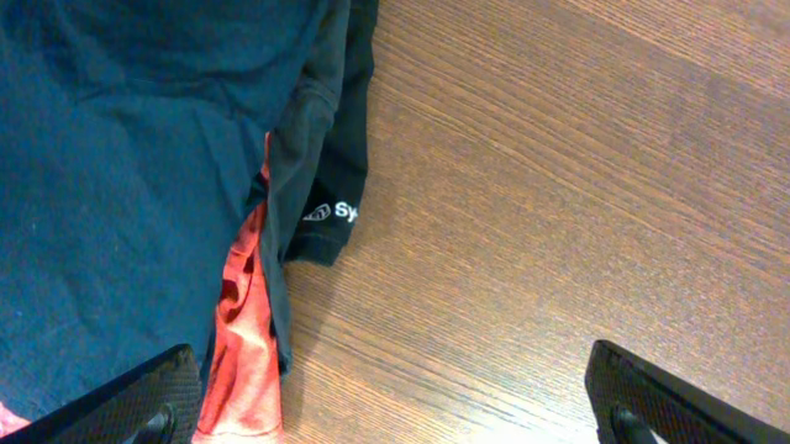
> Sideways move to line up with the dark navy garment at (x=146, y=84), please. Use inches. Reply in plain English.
The arm's lateral step to align the jaws with the dark navy garment at (x=146, y=84) is 4.9 inches left.
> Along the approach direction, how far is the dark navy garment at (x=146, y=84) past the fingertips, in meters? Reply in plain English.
Along the gripper's pointing direction, the dark navy garment at (x=146, y=84) lies ahead of the fingertips by 0.137 meters.
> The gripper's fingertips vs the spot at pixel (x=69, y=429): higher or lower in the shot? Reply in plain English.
The gripper's fingertips are higher in the shot.
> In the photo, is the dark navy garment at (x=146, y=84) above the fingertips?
Yes.
